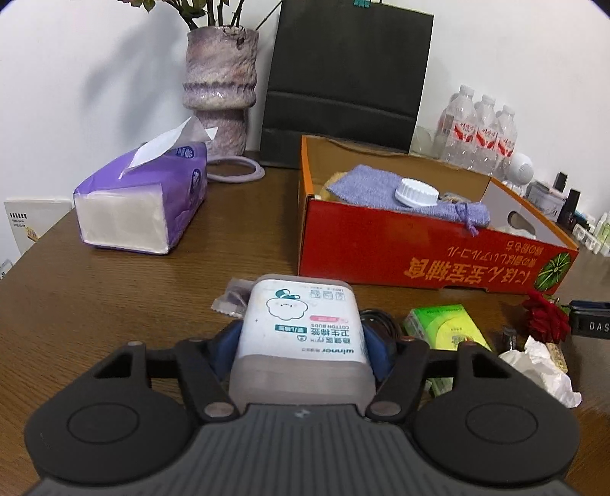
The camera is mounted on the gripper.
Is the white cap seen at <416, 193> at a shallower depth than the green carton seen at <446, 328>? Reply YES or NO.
NO
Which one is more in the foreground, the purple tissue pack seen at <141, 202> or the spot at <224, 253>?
The purple tissue pack seen at <141, 202>.
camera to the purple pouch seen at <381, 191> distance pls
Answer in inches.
It's 9.8 in away.
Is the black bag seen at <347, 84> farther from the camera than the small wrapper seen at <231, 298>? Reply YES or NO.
YES
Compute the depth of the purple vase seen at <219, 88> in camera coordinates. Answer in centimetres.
39.2 cm.
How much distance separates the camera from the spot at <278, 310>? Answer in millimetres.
The depth is 133 mm.
